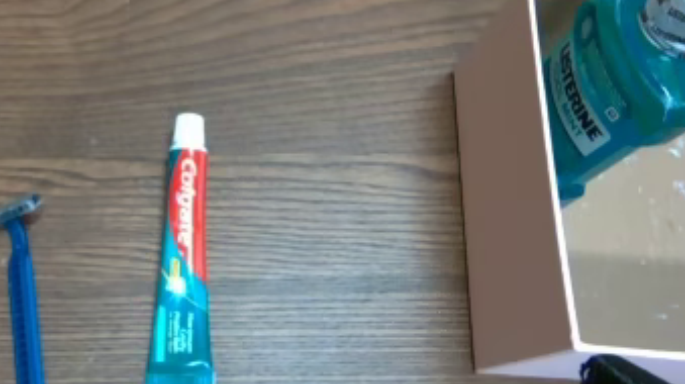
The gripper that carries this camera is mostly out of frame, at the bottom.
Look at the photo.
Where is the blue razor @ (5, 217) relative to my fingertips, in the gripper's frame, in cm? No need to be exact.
14 centimetres to the left, 11 centimetres down, 22 centimetres forward.
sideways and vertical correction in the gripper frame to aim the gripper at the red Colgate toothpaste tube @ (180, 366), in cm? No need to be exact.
4 centimetres to the left, 17 centimetres down.
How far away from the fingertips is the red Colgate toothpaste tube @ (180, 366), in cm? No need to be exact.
24 centimetres.
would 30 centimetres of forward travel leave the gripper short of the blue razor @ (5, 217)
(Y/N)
N.
